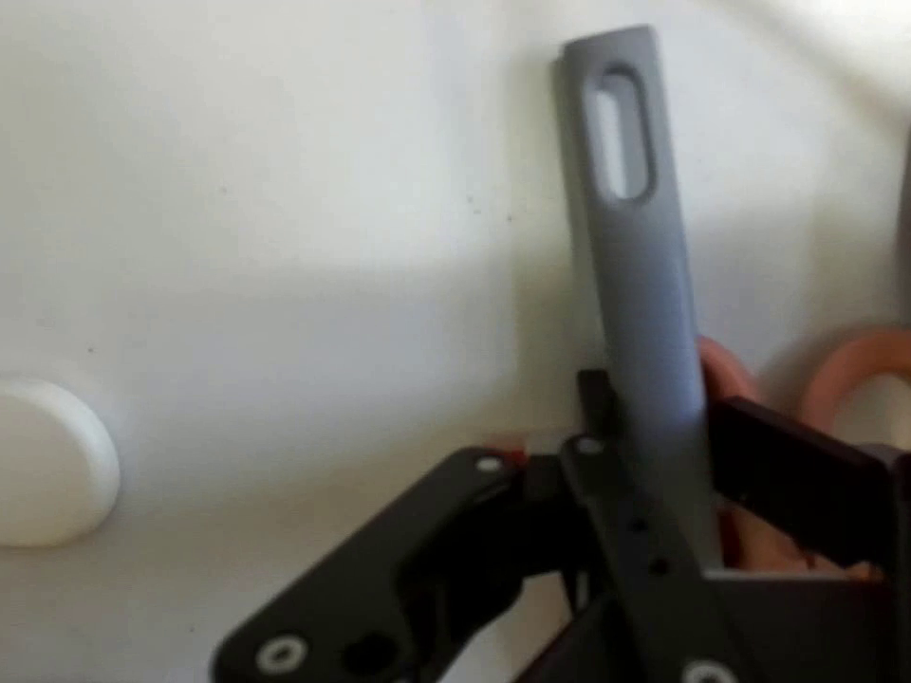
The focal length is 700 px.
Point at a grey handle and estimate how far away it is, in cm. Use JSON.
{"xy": [608, 63], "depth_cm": 14.2}
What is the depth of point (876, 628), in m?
0.080
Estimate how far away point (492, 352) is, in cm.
17.0
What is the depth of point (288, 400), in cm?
17.9
